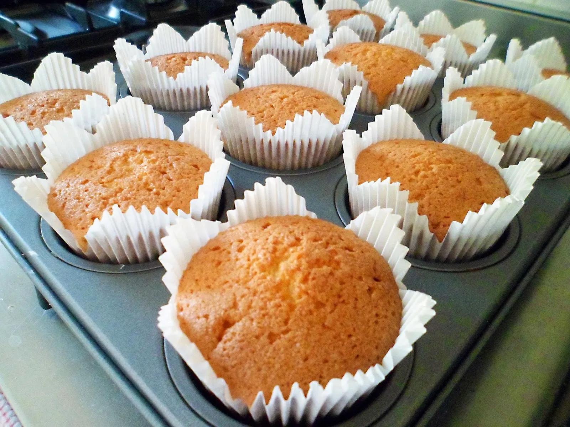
The estimated width of the baked cupcake dome located at [287, 304] is 65 mm.
From the viewpoint of this photo, the baked cupcake dome located at [287, 304] is 174 mm away.
